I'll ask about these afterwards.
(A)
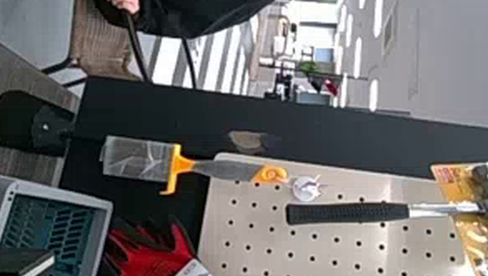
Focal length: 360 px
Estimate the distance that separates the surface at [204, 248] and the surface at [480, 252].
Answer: 32.2 centimetres
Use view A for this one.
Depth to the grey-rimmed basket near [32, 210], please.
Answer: 46.1 centimetres
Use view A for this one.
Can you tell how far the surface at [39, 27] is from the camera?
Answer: 152.4 centimetres
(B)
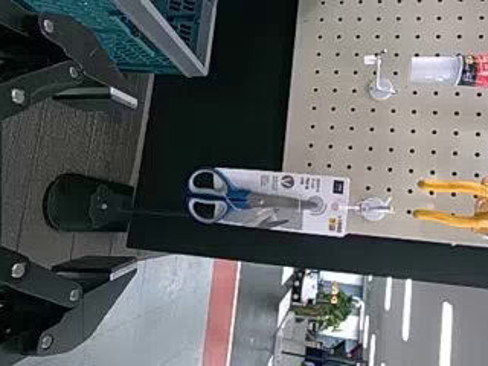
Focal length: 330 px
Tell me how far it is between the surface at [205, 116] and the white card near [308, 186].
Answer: 25.7 centimetres
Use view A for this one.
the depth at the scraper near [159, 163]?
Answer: 47.4 centimetres
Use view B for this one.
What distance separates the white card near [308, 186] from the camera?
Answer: 39.8 centimetres
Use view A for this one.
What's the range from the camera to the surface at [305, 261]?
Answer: 48.4 centimetres
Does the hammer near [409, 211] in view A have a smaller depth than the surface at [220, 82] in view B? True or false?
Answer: True
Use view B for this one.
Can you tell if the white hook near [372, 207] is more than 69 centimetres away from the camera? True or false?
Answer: False
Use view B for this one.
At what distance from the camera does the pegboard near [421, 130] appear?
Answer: 44.9 centimetres
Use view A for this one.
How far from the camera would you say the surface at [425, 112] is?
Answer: 326.9 centimetres
